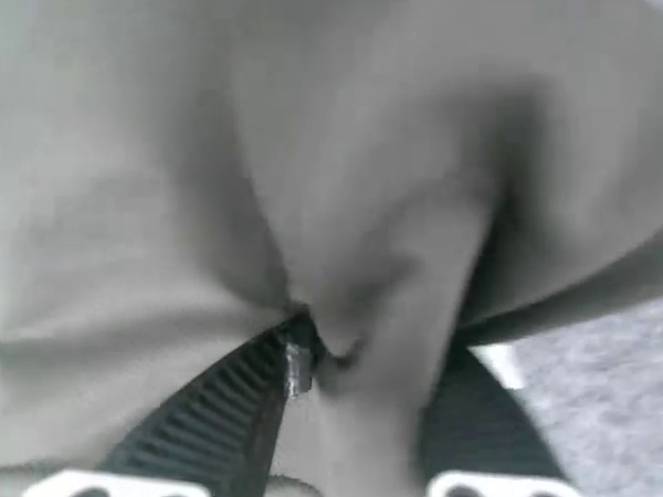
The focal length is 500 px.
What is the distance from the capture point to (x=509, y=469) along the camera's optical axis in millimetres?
79

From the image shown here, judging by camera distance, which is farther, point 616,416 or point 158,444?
point 616,416

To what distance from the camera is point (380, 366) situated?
0.372 ft

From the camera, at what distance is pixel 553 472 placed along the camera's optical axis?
0.079 metres

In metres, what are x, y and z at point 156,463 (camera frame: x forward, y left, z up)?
(0.082, 0.029, -0.035)

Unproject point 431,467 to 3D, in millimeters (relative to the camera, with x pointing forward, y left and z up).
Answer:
(82, -17, -36)

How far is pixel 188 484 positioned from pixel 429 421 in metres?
0.044

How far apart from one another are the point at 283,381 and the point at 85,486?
0.158ft

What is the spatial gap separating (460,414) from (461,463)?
0.013 meters

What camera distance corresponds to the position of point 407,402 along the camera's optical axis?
3.99 inches

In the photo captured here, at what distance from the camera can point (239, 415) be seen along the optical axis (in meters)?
0.095

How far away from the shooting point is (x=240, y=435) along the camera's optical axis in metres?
0.091

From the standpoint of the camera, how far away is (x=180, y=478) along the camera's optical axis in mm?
80

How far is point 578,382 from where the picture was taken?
12.4cm

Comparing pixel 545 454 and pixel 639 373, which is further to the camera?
pixel 639 373

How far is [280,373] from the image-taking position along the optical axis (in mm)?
113

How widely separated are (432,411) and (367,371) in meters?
0.021

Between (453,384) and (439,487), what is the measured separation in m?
0.030

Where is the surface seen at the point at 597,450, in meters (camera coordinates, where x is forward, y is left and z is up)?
(0.133, -0.072, -0.055)

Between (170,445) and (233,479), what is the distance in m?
0.013
